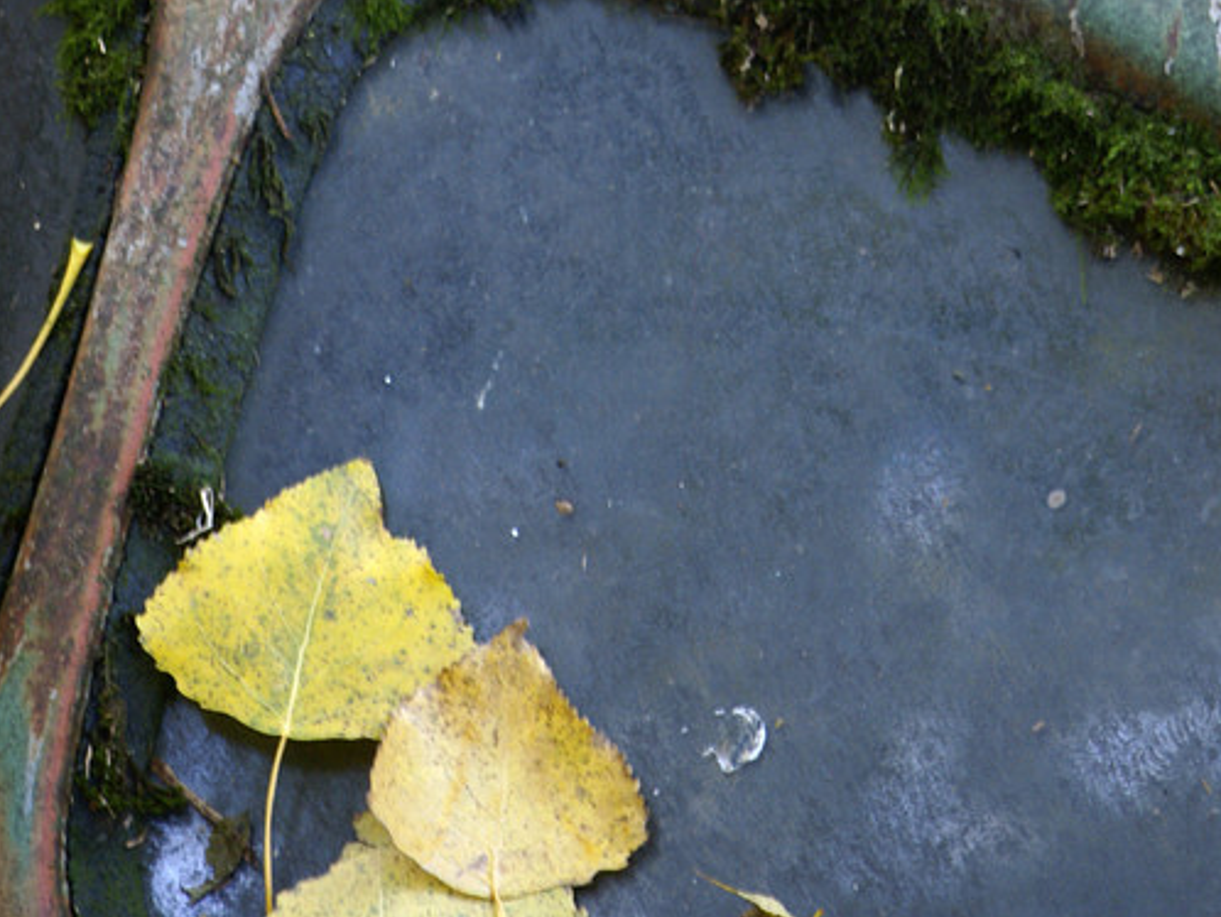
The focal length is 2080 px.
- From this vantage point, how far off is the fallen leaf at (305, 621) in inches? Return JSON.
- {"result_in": 19.1}
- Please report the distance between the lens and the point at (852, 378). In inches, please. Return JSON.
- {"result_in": 19.6}
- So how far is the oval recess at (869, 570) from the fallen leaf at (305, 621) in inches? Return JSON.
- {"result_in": 5.2}
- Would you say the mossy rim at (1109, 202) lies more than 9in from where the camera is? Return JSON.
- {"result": true}
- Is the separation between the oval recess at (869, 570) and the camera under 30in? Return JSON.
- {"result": true}
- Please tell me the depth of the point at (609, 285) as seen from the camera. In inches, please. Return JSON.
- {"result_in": 19.8}
